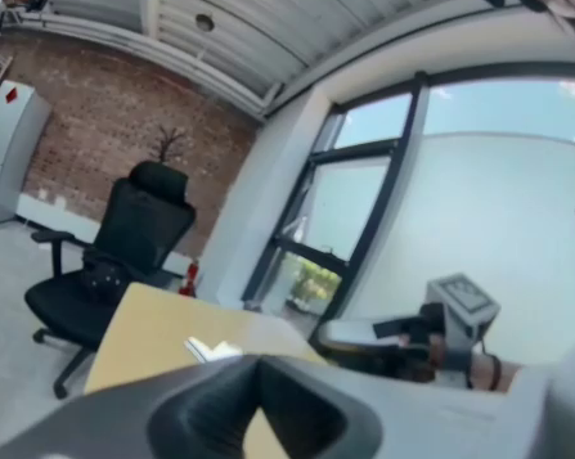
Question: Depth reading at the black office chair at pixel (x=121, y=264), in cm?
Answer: About 79 cm.

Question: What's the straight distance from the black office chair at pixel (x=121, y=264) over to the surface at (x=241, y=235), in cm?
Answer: About 100 cm.

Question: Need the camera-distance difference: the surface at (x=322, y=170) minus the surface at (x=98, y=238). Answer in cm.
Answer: 108 cm more distance.

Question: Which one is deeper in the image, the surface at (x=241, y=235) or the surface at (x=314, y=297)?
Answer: The surface at (x=241, y=235) is the farther one.

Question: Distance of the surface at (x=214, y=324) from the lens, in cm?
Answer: 49 cm or so.

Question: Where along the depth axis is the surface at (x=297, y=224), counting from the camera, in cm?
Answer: Close to 182 cm.

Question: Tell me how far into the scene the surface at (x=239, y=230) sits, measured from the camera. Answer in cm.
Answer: I'd estimate 176 cm.

